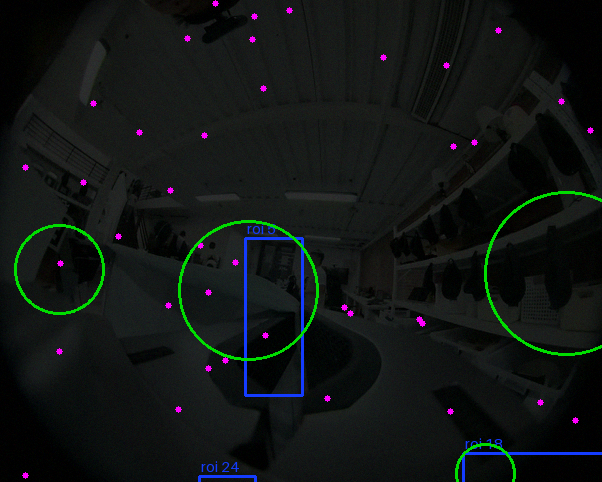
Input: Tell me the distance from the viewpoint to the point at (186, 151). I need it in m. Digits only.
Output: 1.89
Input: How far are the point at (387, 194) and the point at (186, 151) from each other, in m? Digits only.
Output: 3.79
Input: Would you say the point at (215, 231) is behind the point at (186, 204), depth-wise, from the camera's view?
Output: Yes.
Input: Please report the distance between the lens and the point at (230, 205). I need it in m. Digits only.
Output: 3.69
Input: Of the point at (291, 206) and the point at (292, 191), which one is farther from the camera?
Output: point at (291, 206)
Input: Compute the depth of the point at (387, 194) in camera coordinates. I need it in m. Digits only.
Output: 2.46
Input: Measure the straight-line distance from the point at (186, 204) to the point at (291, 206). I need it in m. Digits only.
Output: 3.64
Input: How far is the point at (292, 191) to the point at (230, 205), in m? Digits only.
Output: 2.27
